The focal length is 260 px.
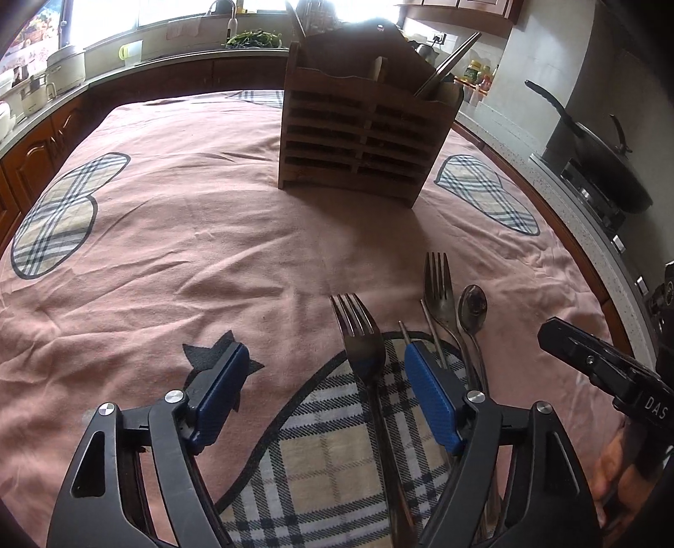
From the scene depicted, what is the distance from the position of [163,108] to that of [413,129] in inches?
18.48

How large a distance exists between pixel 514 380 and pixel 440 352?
77 mm

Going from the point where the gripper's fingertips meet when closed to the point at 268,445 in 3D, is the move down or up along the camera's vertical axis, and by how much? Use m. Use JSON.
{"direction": "down", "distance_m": 0.051}

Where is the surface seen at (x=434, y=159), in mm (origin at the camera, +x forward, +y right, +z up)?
(213, 104, 110)

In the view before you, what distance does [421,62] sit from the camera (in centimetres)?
17.9

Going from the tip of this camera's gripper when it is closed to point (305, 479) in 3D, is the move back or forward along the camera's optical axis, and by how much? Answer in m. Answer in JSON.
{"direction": "back", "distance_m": 0.029}

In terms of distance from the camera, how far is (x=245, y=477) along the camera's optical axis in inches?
3.80

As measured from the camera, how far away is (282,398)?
0.126m

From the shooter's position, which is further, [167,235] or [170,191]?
[170,191]

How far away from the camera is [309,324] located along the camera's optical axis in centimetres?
15.4

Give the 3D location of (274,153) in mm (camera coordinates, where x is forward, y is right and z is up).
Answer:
(273, -57, 141)

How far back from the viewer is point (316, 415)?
0.124 meters

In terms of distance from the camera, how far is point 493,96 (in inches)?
25.58

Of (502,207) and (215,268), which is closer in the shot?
(215,268)

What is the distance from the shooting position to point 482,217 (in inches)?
10.95

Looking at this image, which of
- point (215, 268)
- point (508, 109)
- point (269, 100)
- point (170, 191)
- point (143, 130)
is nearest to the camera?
point (215, 268)

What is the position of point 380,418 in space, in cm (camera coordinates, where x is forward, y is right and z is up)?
(12.6, 3.1, -7.8)

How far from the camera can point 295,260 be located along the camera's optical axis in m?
0.182

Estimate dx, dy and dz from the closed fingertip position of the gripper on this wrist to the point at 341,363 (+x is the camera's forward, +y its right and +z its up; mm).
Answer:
(12, 10, -14)

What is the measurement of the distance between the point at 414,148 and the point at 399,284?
12.7 centimetres

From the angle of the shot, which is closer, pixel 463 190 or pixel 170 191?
pixel 170 191

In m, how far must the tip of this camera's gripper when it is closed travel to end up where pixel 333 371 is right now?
0.021

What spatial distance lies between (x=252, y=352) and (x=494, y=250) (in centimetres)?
25.8

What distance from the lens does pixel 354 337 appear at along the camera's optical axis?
0.150m

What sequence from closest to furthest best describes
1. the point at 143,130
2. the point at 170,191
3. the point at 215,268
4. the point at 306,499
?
the point at 306,499 < the point at 215,268 < the point at 170,191 < the point at 143,130

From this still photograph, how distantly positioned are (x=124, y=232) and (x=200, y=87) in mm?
1229

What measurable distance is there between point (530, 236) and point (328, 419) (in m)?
0.347
